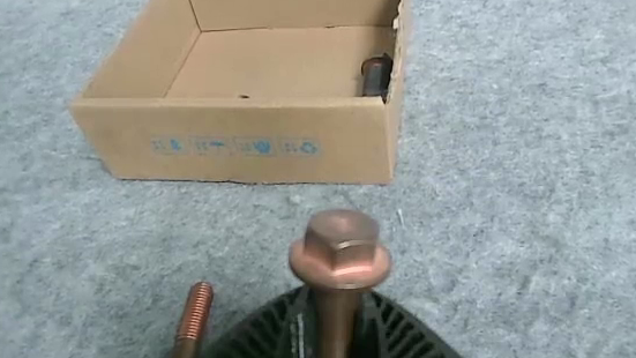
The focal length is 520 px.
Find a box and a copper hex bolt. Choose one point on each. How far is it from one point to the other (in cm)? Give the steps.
Box: pixel (231, 82), depth ≈ 32.9 cm
Copper hex bolt: pixel (342, 259), depth ≈ 10.9 cm
Offset in the image plane ≈ 11.8 cm
Depth offset = 32.9 − 10.9 = 22.0 cm
Distance = √(offset in the image plane² + depth offset²) = √(11.8² + 22.0²) = 25.0 cm
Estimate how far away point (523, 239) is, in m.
0.230
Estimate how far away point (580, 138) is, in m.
0.268
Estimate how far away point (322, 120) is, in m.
0.231
